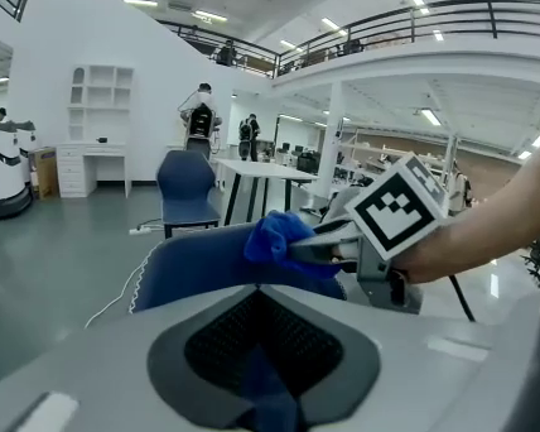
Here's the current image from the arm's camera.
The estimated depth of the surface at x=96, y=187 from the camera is 2.4 m.
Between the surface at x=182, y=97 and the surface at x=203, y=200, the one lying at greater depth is the surface at x=182, y=97.
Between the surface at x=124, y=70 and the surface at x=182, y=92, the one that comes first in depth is the surface at x=124, y=70.
